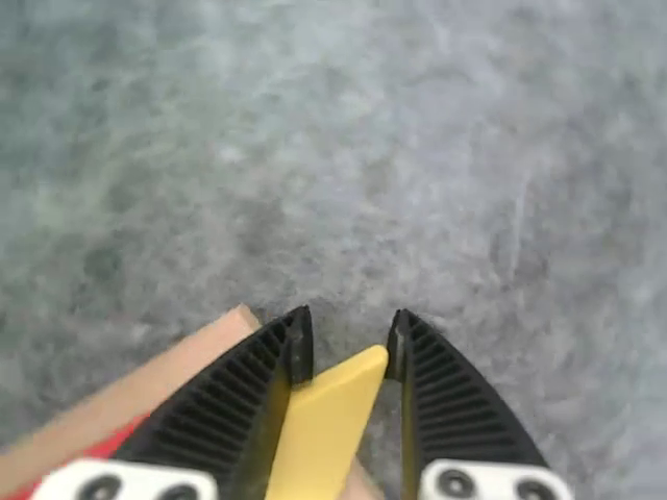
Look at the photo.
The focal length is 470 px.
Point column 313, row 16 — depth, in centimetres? Around 11.8cm.
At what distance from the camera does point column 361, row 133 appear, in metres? Depth: 0.124m.
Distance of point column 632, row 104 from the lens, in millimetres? About 128mm from the camera.
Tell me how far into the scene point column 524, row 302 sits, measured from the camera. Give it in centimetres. Looks like 13.5cm.
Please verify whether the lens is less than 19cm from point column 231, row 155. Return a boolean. True
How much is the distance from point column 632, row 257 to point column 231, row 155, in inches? 4.5in
